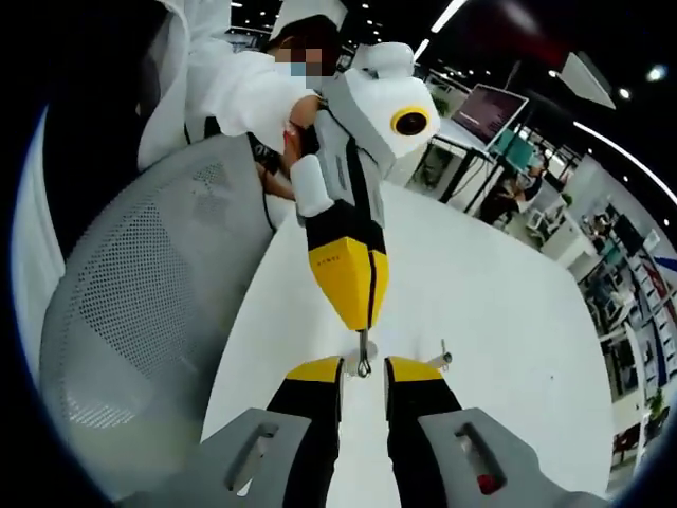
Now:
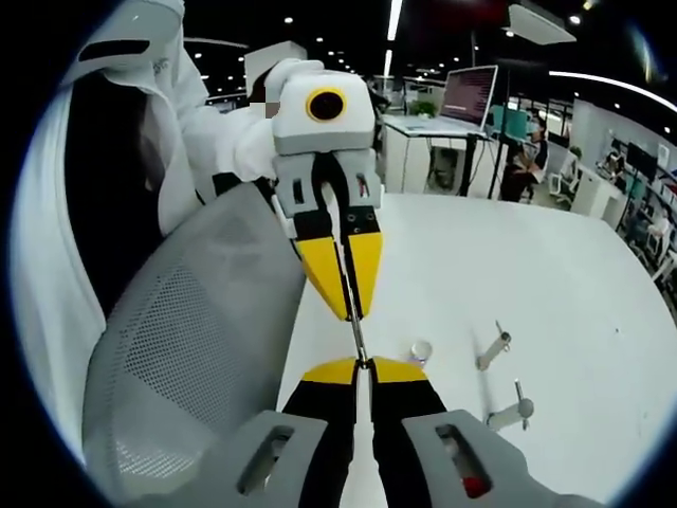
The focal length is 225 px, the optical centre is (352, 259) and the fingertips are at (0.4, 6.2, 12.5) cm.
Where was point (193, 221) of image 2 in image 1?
[174, 159]
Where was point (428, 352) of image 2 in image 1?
[374, 353]
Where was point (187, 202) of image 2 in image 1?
[173, 136]
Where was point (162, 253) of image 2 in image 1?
[134, 190]
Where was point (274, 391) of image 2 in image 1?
[218, 346]
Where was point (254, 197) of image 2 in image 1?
[241, 147]
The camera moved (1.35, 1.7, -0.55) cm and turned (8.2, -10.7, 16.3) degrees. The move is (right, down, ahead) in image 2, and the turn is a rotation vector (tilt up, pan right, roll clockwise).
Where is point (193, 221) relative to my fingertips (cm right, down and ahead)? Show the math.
Same point in image 1: (174, 159)
Lens distortion: too large to triangulate
Depth by eye ≈ 20.3 cm
Right of the camera ≈ -17.9 cm
Down from the camera ≈ -4.2 cm
From the fingertips = (right, down, depth) − fingertips = (-17.9, -4.2, 20.3) − (0.4, 6.2, 12.5) = (-18.3, -10.4, 7.8) cm
Between the fingers? no
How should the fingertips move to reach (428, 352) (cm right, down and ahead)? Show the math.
Same point in image 1: (374, 353)
Lens distortion: too large to triangulate
Depth by eye ≈ 17.2 cm
Right of the camera ≈ 6.5 cm
Down from the camera ≈ 8.0 cm
From the fingertips = (right, down, depth) − fingertips = (6.5, 8.0, 17.2) − (0.4, 6.2, 12.5) = (6.1, 1.8, 4.7) cm
Between the fingers? no
